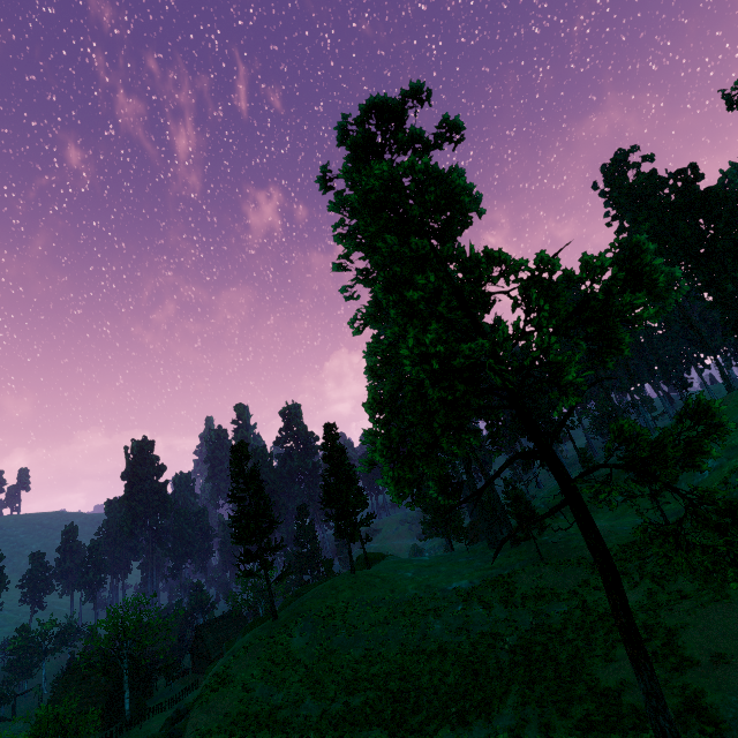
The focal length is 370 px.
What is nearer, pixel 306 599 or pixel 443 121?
pixel 443 121

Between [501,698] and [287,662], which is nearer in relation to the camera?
[501,698]

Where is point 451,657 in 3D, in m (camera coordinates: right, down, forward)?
(5.55, 19.44, 24.83)

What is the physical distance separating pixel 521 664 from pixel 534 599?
773 cm

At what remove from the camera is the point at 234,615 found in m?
69.5

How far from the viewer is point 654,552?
731cm

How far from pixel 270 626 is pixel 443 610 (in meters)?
15.2

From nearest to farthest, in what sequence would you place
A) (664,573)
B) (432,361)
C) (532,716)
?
(432,361) → (532,716) → (664,573)

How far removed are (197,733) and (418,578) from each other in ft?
68.4

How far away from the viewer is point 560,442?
57031 mm

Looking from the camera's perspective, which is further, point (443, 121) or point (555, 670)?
point (555, 670)

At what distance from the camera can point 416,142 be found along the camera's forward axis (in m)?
11.7

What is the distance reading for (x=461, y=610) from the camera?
2922cm

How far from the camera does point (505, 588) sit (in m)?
30.0

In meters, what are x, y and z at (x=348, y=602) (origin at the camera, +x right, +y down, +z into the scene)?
(-1.81, 20.98, 33.16)

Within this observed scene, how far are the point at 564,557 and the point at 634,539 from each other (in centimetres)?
576

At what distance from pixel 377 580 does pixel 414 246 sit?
36.9 m

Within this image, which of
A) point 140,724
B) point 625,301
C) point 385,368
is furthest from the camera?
point 140,724

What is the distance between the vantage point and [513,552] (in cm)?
3716

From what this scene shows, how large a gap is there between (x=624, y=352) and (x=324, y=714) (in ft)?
93.8

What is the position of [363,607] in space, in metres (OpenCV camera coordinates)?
(-0.46, 21.07, 32.66)

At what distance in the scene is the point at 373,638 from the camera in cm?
2925

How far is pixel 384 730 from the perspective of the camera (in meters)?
20.5
